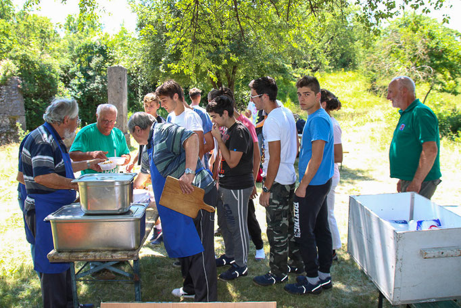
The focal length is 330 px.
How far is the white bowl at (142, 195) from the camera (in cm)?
298.2
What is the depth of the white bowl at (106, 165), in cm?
300.8
